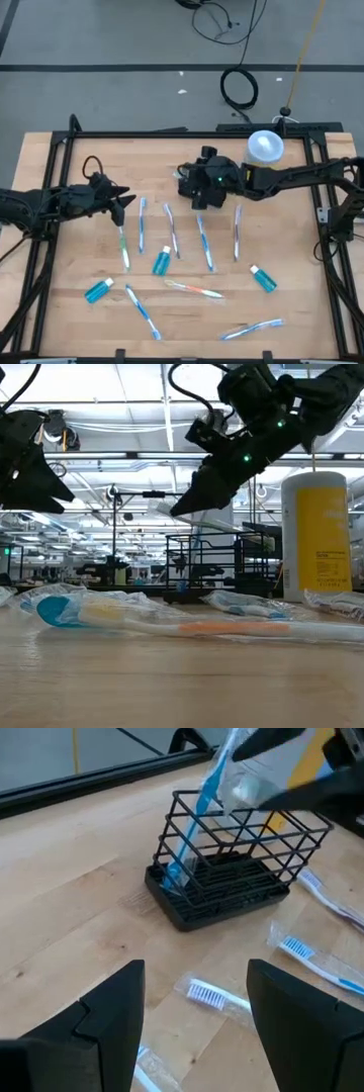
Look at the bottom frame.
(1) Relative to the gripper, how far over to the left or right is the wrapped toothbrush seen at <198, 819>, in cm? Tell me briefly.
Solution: 1.8 cm to the right, approximately.
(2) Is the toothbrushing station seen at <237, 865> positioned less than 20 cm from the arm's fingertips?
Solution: No.
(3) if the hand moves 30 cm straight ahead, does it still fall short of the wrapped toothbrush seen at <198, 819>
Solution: No.
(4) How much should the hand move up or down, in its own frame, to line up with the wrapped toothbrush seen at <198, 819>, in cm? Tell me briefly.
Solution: Looks like 3.5 cm up.
